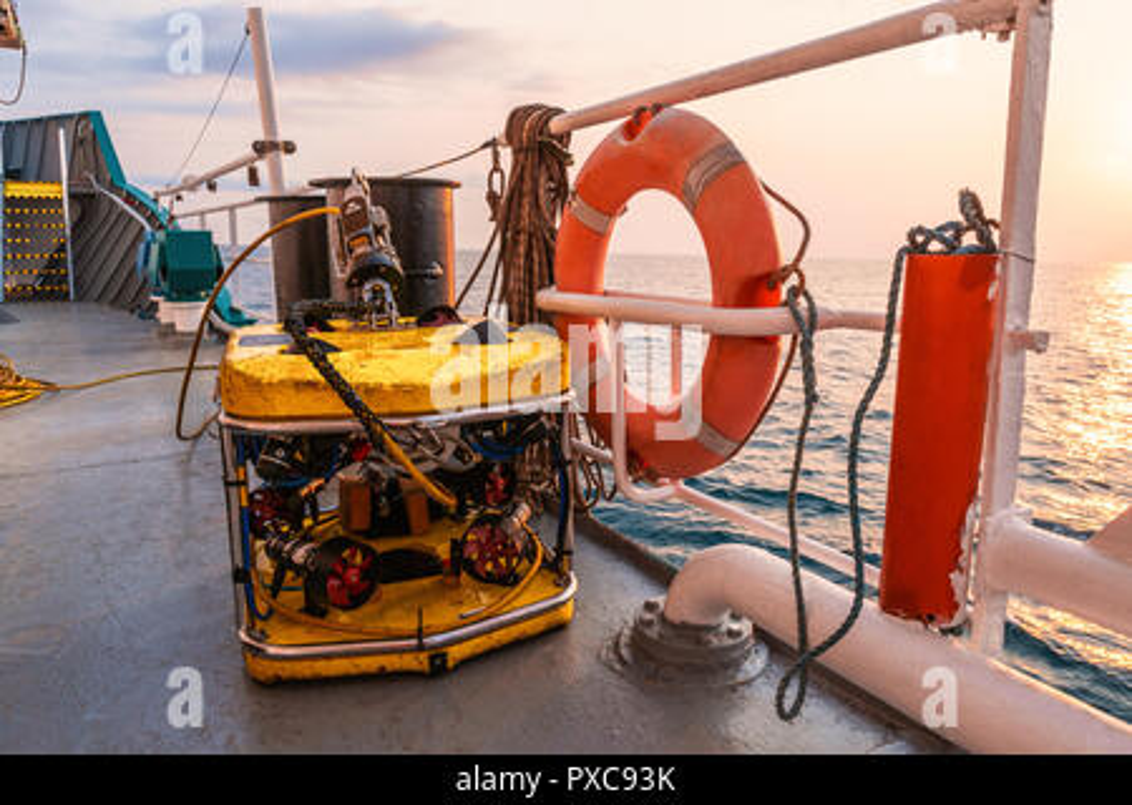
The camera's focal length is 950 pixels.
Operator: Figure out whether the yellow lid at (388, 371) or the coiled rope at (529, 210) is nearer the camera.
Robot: The closer one is the yellow lid.
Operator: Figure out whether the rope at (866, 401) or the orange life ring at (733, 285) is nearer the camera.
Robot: The closer one is the rope.
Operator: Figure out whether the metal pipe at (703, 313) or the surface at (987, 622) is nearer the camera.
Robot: The closer one is the surface at (987, 622).
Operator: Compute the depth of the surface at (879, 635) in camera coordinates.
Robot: 1.536m from the camera.
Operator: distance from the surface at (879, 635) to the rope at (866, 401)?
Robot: About 0.390m, straight-line.
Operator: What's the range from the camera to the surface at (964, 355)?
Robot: It's roughly 1.417m from the lens.
